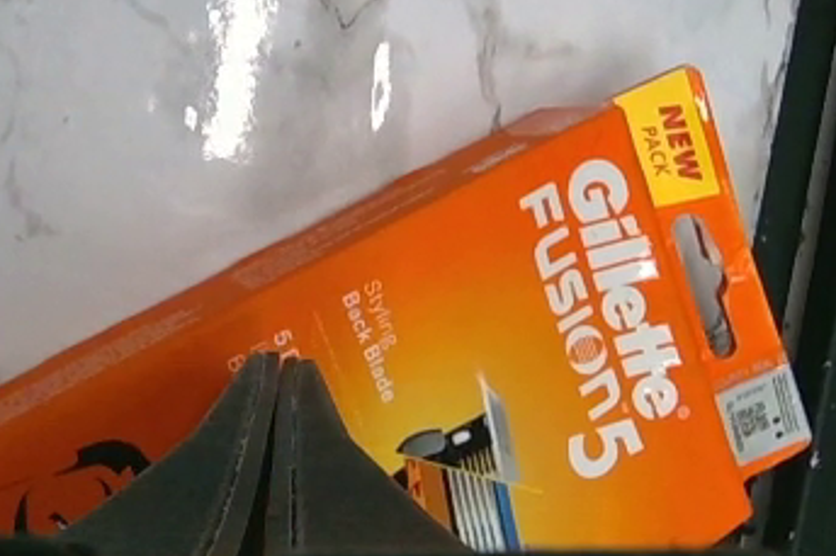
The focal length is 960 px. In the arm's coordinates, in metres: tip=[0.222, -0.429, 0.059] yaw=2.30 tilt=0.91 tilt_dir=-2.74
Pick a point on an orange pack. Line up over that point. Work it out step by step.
Orange pack: pixel (506, 331)
Going straight down, the gripper lands at: (213, 350)
Gap right in the image ≈ 0.054 m
Gap up in the image ≈ 0.003 m
Image right, in the arm's axes = (cos(yaw), sin(yaw)) = (cos(2.30), sin(2.30)) = (-0.666, 0.746)
Image up, in the arm's axes = (-sin(yaw), cos(yaw)) = (-0.746, -0.666)
Move = gap right * image right + gap up * image up = 0.054 * (-0.666, 0.746) + 0.003 * (-0.746, -0.666) = (-0.038, 0.038) m
Target = tip + move = (0.222, -0.429) + (-0.038, 0.038) = (0.184, -0.391) m
Distance to move = sqrt((-0.038)^2 + 0.038^2) = 0.054 m
Lined up to begin with (within 0.02 m)? 0.054 >= 0.02, so no
